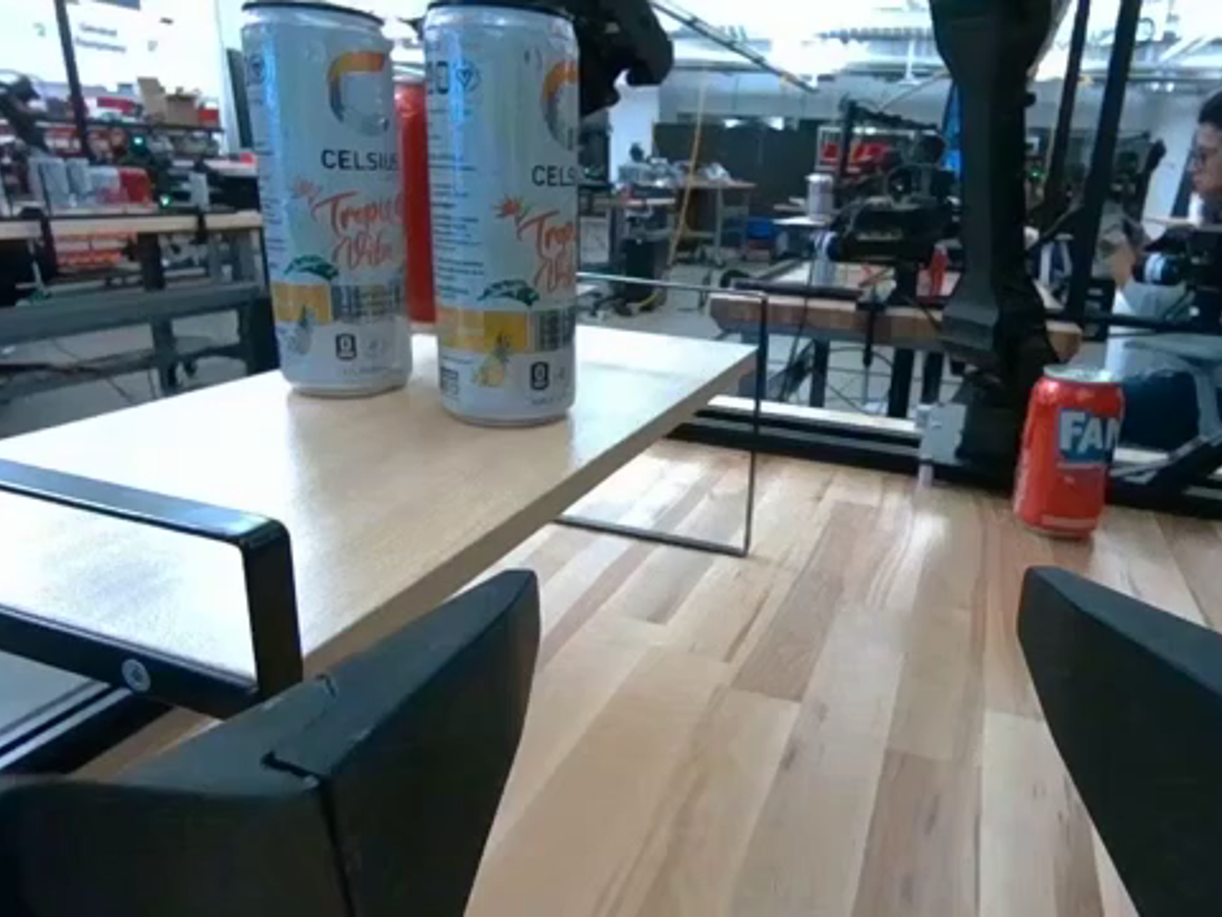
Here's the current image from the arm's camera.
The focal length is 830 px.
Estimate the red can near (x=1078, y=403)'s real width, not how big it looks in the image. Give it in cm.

6.4 cm

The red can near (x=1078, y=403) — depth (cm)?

60.6 cm

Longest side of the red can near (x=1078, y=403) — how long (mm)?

130 mm

